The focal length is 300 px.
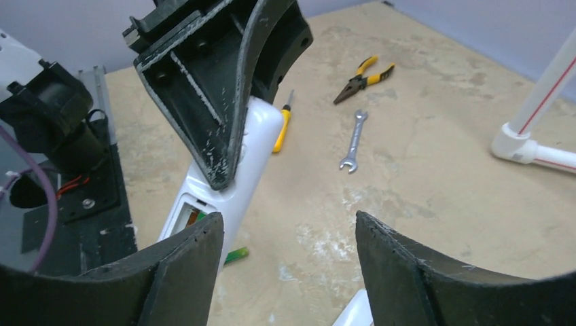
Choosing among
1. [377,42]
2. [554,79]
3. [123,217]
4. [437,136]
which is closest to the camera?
[554,79]

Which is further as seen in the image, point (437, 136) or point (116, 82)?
point (116, 82)

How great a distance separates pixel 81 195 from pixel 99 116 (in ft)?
0.589

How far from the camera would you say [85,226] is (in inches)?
14.73

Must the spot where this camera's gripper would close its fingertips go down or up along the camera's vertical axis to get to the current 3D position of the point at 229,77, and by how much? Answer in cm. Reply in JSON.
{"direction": "up", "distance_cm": 7.7}

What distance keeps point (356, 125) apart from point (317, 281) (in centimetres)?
25.4

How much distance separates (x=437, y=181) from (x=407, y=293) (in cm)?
35.5

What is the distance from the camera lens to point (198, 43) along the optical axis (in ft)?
0.538

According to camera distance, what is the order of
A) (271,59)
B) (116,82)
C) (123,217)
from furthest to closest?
(116,82) > (123,217) > (271,59)

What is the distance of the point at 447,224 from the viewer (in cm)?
35.6

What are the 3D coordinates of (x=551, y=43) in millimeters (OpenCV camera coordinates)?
(459, -221, 520)

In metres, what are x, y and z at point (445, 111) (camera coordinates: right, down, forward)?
(0.254, -0.094, 0.492)

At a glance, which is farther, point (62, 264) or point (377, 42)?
point (377, 42)

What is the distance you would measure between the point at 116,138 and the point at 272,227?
31.1cm

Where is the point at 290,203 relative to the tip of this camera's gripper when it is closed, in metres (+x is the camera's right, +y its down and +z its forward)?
(-0.002, 0.021, 0.235)

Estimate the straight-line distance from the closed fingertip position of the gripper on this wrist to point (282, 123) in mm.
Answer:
62

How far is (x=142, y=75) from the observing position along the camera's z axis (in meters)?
0.163

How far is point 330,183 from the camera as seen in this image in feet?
1.319

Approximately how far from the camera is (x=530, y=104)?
0.352 m

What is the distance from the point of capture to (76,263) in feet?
1.121

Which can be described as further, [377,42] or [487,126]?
[377,42]

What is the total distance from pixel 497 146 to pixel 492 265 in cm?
17.5

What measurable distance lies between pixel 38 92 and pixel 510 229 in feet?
1.850

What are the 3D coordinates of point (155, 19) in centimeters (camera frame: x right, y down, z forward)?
(-7.6, -8.2, 16.1)

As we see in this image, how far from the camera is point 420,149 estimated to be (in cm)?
43.6

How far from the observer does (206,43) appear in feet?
0.542

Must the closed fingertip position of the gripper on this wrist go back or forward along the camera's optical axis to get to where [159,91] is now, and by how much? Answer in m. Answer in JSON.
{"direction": "forward", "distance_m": 0.019}
